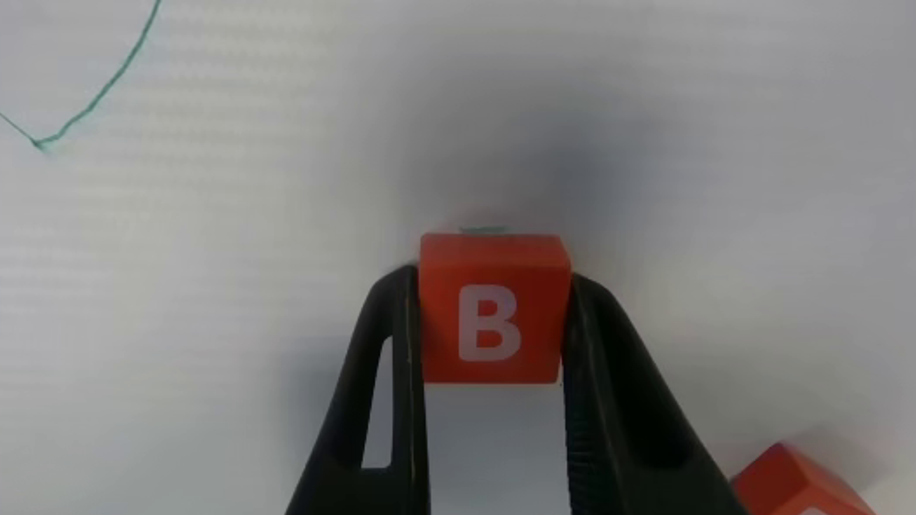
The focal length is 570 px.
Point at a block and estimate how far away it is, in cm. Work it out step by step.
Location: (492, 278)
Edges: (493, 383), (496, 236)
Size in pixels = sqrt((496 - 493)^2 + (383 - 236)^2) = 147 px
Real size: about 3.1 cm
Distance from the camera = focal length * real size / size in pixels = 570 * 3.1 / 147 = 12.0 cm
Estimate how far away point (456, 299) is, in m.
0.112
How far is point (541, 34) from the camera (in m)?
0.106
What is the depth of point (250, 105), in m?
0.110
